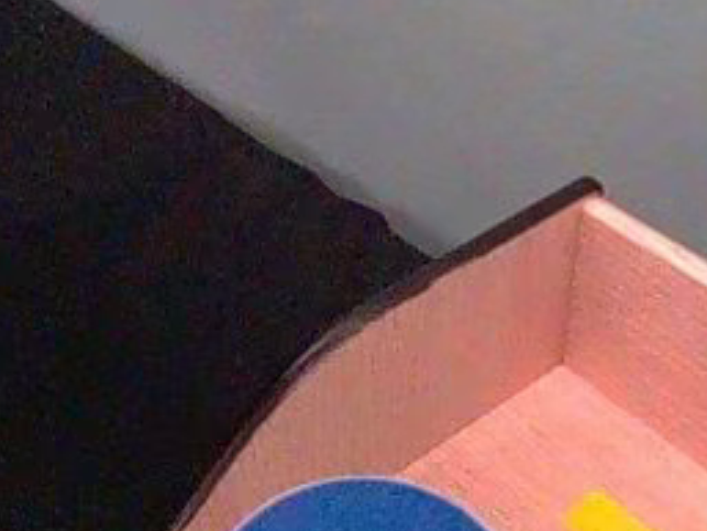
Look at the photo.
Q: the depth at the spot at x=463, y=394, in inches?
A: 10.4 in
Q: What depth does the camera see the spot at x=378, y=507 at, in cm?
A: 15.7 cm
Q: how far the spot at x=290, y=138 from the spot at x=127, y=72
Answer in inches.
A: 4.5 in
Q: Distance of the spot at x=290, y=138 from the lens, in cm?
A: 51.4 cm
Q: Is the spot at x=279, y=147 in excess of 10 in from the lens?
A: yes
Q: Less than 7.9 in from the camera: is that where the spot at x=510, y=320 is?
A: no
